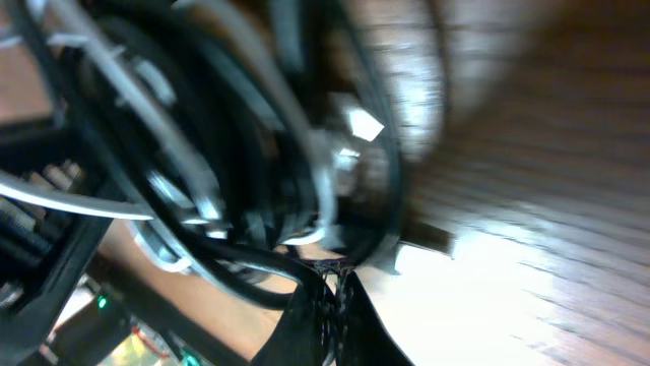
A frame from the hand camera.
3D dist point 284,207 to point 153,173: 3.9 cm
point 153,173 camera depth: 9.5 cm
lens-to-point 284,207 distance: 9.6 cm
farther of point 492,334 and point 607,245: point 492,334
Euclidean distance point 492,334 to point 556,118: 7.2 cm
